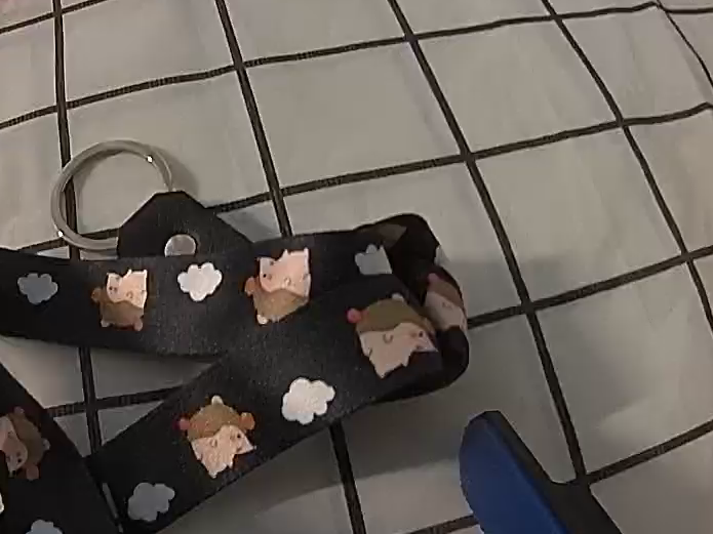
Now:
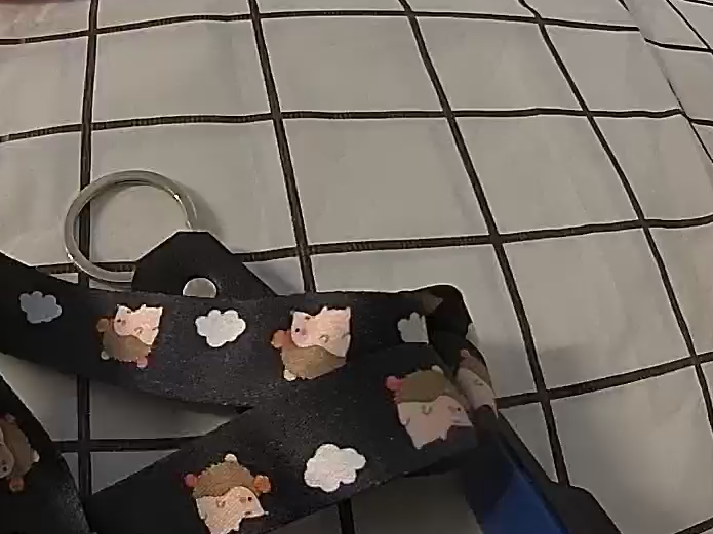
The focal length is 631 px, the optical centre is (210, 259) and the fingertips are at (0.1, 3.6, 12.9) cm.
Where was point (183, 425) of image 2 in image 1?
[175, 375]
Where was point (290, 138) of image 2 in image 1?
[255, 87]
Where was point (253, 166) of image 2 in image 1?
[222, 119]
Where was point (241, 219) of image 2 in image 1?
[214, 173]
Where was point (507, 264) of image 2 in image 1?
[481, 181]
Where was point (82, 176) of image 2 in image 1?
[62, 155]
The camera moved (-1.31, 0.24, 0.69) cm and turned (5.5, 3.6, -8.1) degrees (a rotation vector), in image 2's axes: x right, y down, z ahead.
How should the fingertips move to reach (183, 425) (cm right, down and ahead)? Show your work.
Match in image 1: (175, 375)
Lens distortion: small
With the camera's turn undone = (175, 375) rotated by (-5.5, -3.6, 8.1) degrees = (113, 431)
Disparity in x = 113 - 183 = -70 px
Pixels from centre = 113 - 210 = -97 px
Depth = (focal length * move right - pixels from centre * move ahead) / disparity = (631 * (-1.31) - (-97) * 0.69) / (-70) = (-826.61 - (-66.93)) / (-70) = -759.68 / (-70) = 10.9 cm
Right of the camera = (x - centre x) * depth / focal length = (183 - 210) * 10.9 / 631 = -0.5 cm
Down from the camera = (y - centre y) * depth / focal length = (425 - 259) * 10.9 / 631 = 2.9 cm
Offset = (right, down, depth) - fingertips = (-0.5, 2.9, 10.9) - (0.1, 3.6, 12.9) = (-0.6, -0.7, -2.0) cm
Between the fingers? maybe
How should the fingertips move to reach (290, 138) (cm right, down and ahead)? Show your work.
Match in image 1: (255, 87)
Lens distortion: small
With the camera's turn undone = (255, 87) rotated by (-5.5, -3.6, 8.1) degrees = (234, 156)
Disparity in x = 234 - 290 = -56 px
Pixels from centre = 234 - 210 = 24 px
Depth = (focal length * move right - pixels from centre * move ahead) / disparity = (631 * (-1.31) - 24 * 0.69) / (-56) = (-826.61 - 16.56) / (-56) = -843.17 / (-56) = 15.1 cm
Right of the camera = (x - centre x) * depth / focal length = (290 - 210) * 15.1 / 631 = 1.9 cm
Down from the camera = (y - centre y) * depth / focal length = (138 - 259) * 15.1 / 631 = -2.9 cm
Offset = (right, down, depth) - fingertips = (1.9, -2.9, 15.1) - (0.1, 3.6, 12.9) = (1.8, -6.5, 2.2) cm
Between the fingers? no
